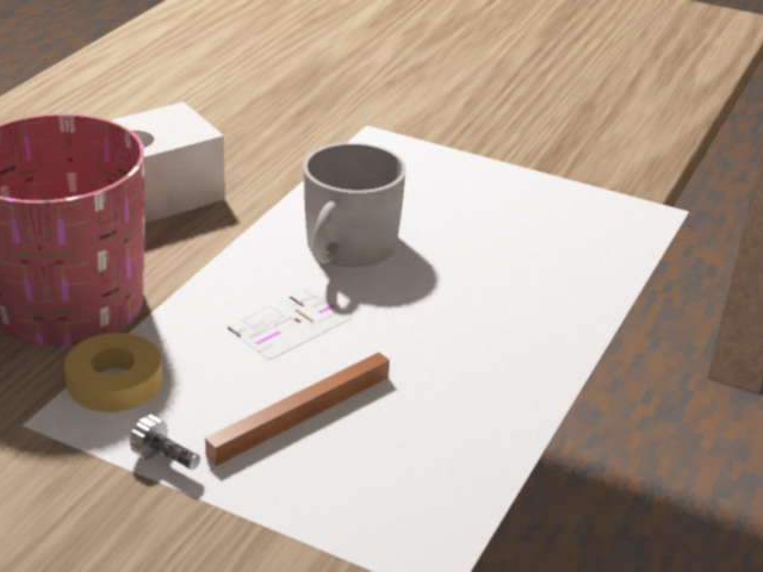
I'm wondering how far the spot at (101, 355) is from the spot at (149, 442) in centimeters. About 10.8 centimeters
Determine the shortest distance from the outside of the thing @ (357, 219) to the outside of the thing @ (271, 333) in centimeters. About 2.4 centimeters
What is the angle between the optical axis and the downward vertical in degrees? About 56°
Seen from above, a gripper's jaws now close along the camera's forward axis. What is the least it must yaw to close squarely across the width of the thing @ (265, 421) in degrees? About 41°
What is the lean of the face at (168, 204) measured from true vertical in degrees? About 0°
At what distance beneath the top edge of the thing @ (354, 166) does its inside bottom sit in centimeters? About 7.1 centimeters
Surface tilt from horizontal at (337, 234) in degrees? About 87°
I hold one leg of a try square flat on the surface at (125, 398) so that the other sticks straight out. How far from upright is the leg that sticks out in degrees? About 90°
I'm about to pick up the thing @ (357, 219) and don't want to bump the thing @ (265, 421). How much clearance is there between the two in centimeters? About 11.7 centimeters
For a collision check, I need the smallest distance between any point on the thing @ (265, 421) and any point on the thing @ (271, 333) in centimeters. About 5.9 centimeters
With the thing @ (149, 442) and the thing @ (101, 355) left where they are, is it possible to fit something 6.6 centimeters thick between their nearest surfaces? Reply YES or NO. NO
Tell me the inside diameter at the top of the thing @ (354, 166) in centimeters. About 8.0 centimeters
